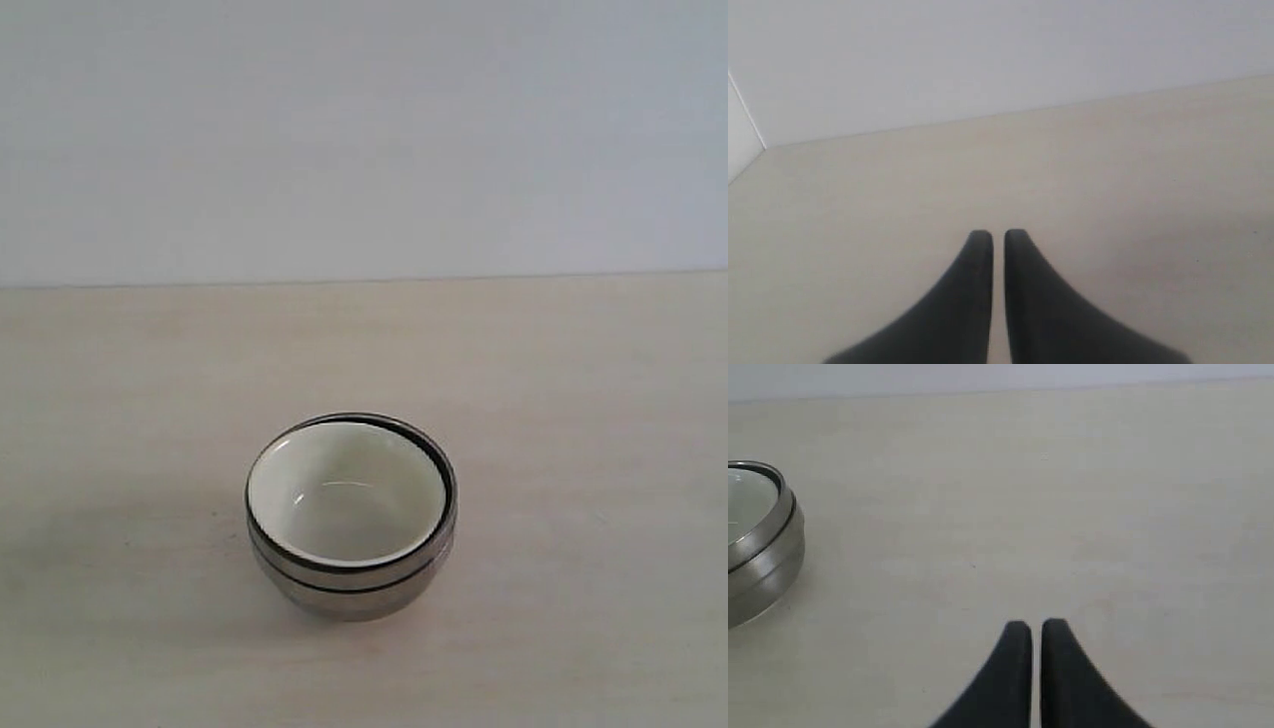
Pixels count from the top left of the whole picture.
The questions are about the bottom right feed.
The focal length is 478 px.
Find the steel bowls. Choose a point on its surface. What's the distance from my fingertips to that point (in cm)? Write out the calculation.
Where the fingertips would meet: at (1035, 654), depth ≈ 12.0 cm
Steel bowls: at (767, 562), depth ≈ 33.1 cm
Forward = object depth - fingertip depth = 33.1 - 12.0 = 21.1 cm
Right of the fingertips ≈ -18.4 cm
Down from the fingertips ≈ -0.8 cm
Distance = sqrt(forward^2 + right^2 + down^2) = sqrt(21.1^2 + (-18.4)^2 + (-0.8)^2) = 28.0 cm
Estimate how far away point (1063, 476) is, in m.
0.48
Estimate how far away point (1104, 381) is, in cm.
65.1
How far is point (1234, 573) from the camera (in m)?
0.35
